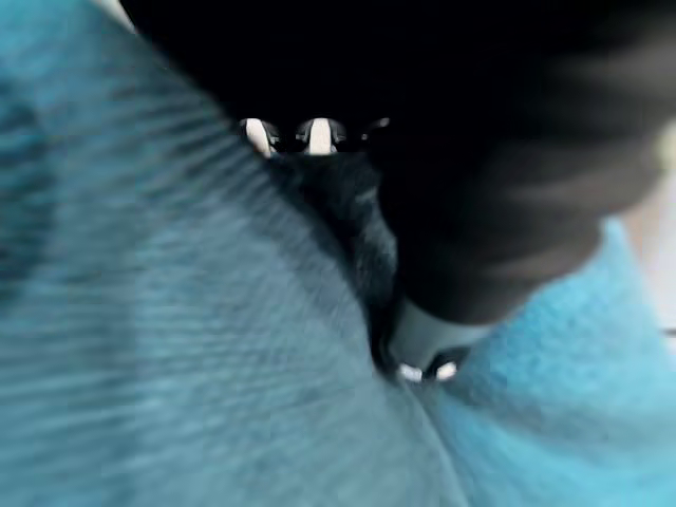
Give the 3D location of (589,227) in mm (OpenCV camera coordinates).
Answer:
(47, -9, 64)

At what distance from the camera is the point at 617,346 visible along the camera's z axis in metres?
0.115

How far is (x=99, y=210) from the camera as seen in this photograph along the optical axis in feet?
0.163

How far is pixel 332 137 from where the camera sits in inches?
4.95

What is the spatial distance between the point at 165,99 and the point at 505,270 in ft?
0.244

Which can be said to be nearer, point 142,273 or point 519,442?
point 142,273

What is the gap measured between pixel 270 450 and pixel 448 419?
7.8cm

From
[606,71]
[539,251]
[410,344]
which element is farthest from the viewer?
[410,344]

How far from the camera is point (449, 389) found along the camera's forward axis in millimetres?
121

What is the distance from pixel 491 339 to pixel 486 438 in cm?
3.3

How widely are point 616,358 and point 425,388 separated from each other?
0.066 m

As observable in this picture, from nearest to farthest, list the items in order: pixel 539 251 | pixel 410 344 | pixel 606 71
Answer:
pixel 606 71, pixel 539 251, pixel 410 344

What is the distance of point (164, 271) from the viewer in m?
0.059

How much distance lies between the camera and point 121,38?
56 millimetres

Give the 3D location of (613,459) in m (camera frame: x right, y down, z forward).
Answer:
(0.090, 0.063, 0.111)

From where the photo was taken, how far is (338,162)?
0.408 feet

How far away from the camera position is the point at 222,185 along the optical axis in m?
0.068

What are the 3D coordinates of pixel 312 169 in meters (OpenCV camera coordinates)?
(-0.013, -0.039, 0.124)

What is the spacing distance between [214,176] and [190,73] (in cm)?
4.5

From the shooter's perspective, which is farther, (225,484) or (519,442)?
(519,442)

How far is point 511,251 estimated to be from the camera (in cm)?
6.7

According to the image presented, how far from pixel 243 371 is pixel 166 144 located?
44 mm

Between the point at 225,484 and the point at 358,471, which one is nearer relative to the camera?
the point at 225,484
